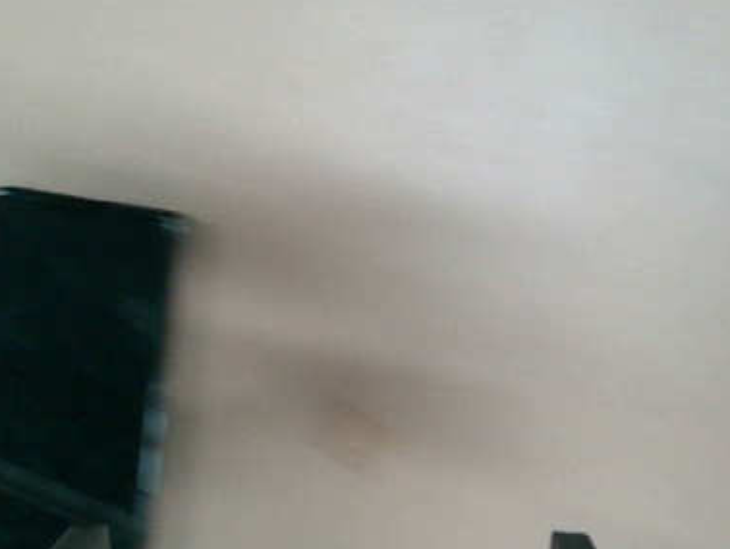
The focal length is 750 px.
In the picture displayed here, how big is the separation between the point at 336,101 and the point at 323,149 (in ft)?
0.059

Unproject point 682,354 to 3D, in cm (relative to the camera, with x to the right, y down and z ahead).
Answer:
(12.2, 3.1, 28.3)

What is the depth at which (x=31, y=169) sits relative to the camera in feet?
0.916

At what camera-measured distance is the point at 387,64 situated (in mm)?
268

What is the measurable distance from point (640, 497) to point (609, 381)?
0.050 m

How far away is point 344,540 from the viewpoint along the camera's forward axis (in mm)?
301

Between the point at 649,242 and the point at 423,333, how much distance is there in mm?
91

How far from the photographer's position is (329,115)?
0.892 ft

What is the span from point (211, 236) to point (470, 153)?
101 mm

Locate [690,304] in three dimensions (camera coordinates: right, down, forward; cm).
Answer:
(12.3, 1.1, 27.9)

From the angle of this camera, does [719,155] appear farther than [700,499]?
No

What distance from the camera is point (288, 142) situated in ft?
0.900

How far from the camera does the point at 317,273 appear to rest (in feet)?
0.926

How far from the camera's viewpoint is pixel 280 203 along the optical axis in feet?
0.913

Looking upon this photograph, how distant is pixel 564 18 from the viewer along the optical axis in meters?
0.263

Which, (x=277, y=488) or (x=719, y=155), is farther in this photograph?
(x=277, y=488)

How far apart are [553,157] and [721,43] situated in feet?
0.234

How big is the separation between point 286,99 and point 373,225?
0.182 ft

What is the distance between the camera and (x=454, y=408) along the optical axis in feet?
0.950

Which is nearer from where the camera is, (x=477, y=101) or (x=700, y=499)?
(x=477, y=101)

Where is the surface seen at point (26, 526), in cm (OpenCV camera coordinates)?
(-12.9, 9.6, 28.6)
